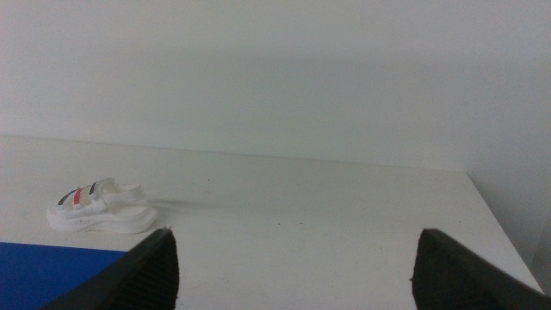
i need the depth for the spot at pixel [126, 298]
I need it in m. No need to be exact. Around 0.08 m.
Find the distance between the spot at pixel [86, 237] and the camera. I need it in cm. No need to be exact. Around 44 cm.
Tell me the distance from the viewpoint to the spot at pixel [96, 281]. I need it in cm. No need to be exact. Around 8 cm.
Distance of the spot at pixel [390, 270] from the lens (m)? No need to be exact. Around 0.40 m.
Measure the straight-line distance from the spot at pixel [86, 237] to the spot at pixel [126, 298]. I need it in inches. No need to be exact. Around 16 in.
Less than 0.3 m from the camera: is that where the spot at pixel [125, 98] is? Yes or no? No.
